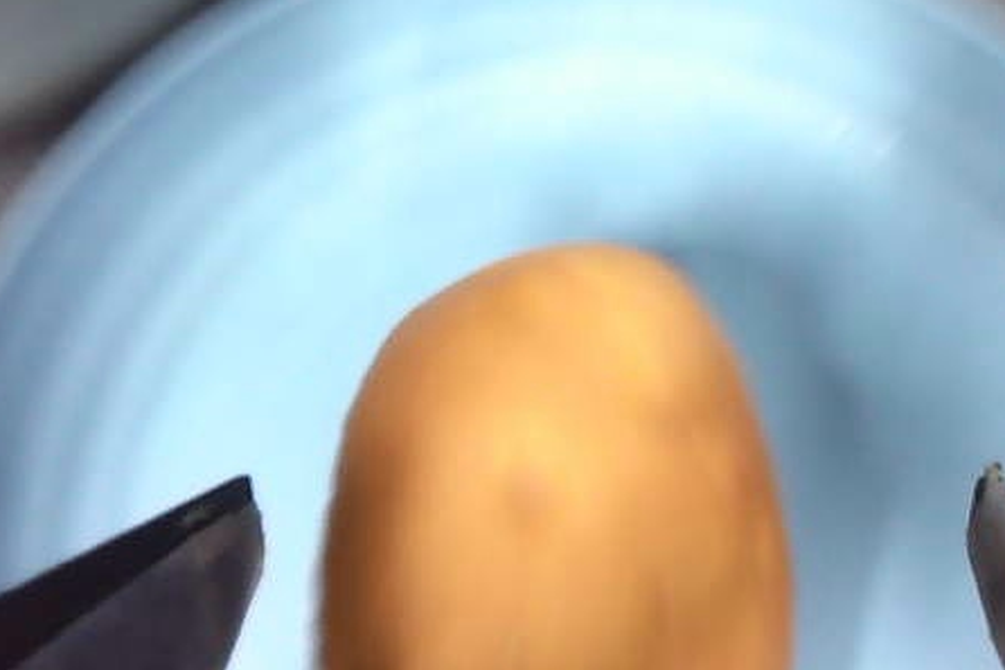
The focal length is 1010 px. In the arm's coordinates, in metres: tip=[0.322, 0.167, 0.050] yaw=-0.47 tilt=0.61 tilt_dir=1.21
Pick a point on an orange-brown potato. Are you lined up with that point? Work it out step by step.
Orange-brown potato: pixel (559, 594)
Spot straight below the gripper: (618, 504)
Error right in the picture ≈ -0.004 m
Error up in the picture ≈ -0.011 m
Picture right, in the arm's axes = (cos(yaw), sin(yaw)) = (cos(-0.47), sin(-0.47)) = (0.892, -0.453)
Picture up, in the arm's axes = (-sin(yaw), cos(yaw)) = (0.453, 0.892)
Move = error right × picture right + error up × picture up = -0.004 × (0.892, -0.453) + (-0.011) × (0.453, 0.892) = (-0.009, -0.008) m
Goal = tip + move = (0.322, 0.167) + (-0.009, -0.008) = (0.313, 0.159) m
Distance to move = √((-0.009)² + (-0.008)²) = 0.012 m
Lined up (within 0.02 m)? 0.012 < 0.02, so yes
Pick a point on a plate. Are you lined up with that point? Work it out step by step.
Plate: pixel (958, 271)
Spot straight below the gripper: (618, 504)
Error right in the picture ≈ 0.053 m
Error up in the picture ≈ 0.038 m
Picture right, in the arm's axes = (cos(yaw), sin(yaw)) = (cos(-0.47), sin(-0.47)) = (0.892, -0.453)
Picture up, in the arm's axes = (-sin(yaw), cos(yaw)) = (0.453, 0.892)
Move = error right × picture right + error up × picture up = 0.053 × (0.892, -0.453) + 0.038 × (0.453, 0.892) = (0.064, 0.010) m
Goal = tip + move = (0.322, 0.167) + (0.064, 0.010) = (0.386, 0.177) m
Distance to move = √(0.064² + 0.010²) = 0.065 m
Lined up (within 0.02 m)? 0.065 ≥ 0.02, so no
